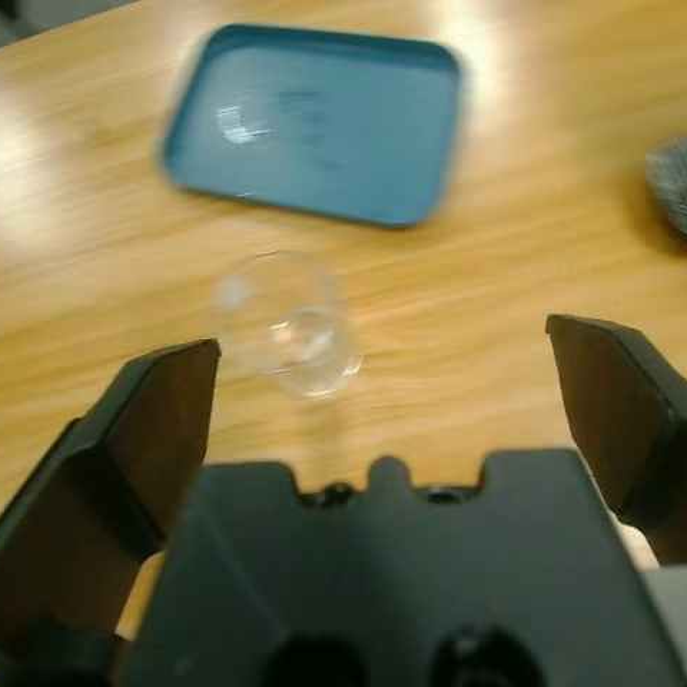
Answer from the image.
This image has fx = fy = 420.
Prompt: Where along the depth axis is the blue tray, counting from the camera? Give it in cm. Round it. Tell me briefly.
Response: Depth: 36 centimeters.

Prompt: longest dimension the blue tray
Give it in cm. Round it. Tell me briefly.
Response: Estimated 24 centimeters.

